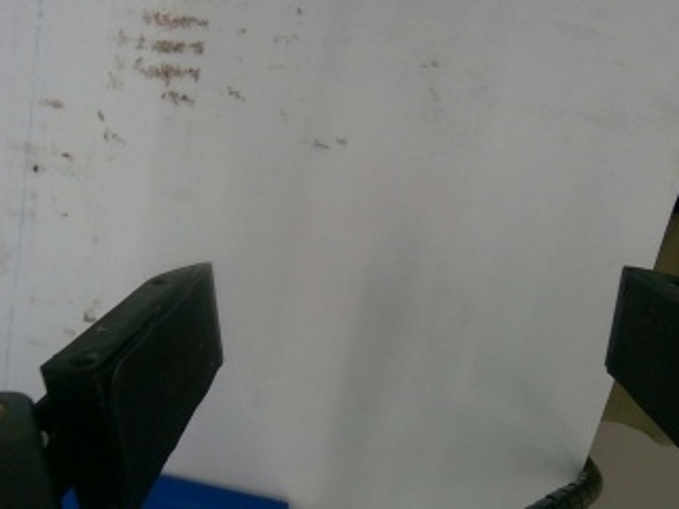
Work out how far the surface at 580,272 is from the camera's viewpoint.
8.1 in
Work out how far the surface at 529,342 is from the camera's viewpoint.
8.4 in
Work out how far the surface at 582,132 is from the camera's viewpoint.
7.8 in
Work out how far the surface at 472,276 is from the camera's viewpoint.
8.4 in
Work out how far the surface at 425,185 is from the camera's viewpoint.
8.2 in
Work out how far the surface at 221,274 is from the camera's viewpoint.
8.9 in
